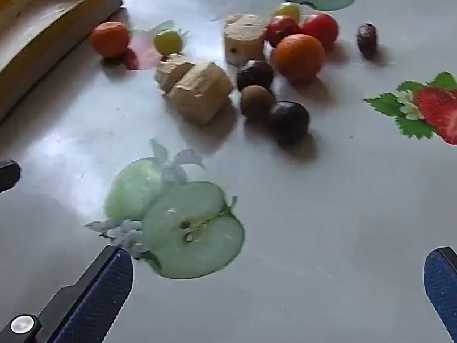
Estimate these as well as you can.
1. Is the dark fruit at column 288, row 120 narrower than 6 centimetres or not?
Yes.
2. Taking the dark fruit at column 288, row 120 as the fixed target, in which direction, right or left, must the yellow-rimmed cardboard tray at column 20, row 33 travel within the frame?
Right.
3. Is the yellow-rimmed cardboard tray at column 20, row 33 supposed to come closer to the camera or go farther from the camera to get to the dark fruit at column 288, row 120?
Closer.
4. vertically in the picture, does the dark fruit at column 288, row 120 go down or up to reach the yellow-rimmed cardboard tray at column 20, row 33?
Up.
